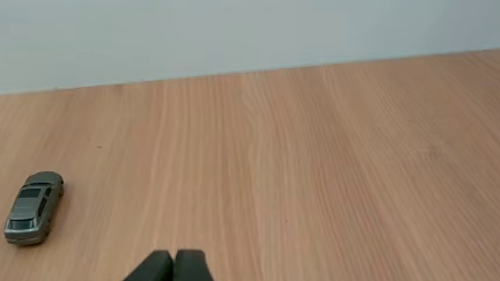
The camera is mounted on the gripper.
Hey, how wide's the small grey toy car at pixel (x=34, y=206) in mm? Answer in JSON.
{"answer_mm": 28}

